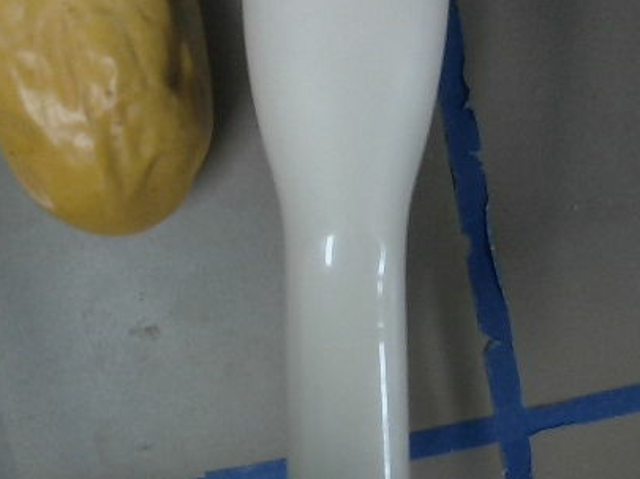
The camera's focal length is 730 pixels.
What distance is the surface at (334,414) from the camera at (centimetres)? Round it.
14
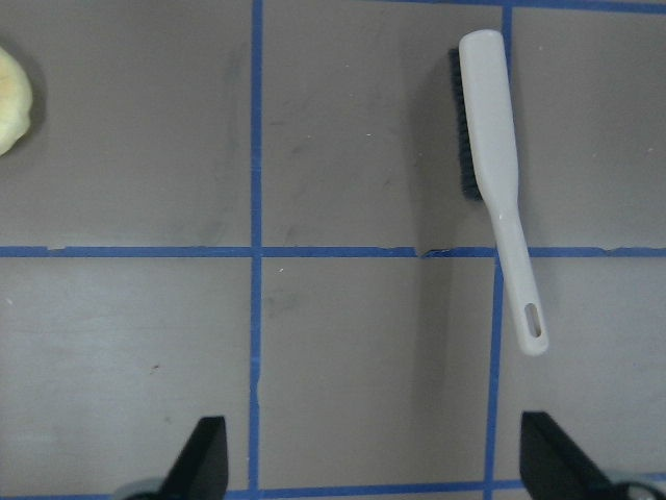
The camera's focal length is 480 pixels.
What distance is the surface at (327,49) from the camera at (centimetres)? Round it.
44
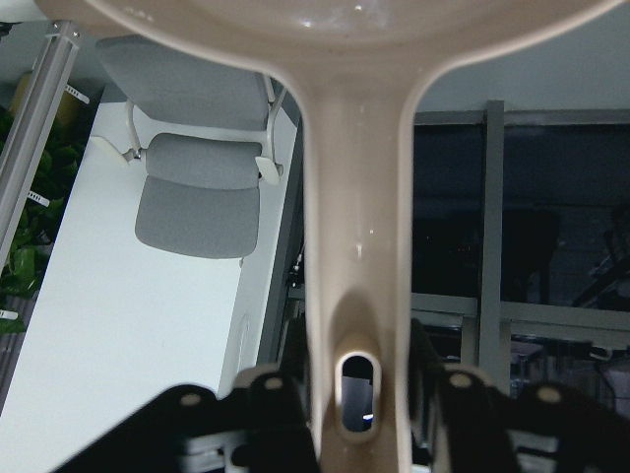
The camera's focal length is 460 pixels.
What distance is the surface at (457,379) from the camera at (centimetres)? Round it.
10
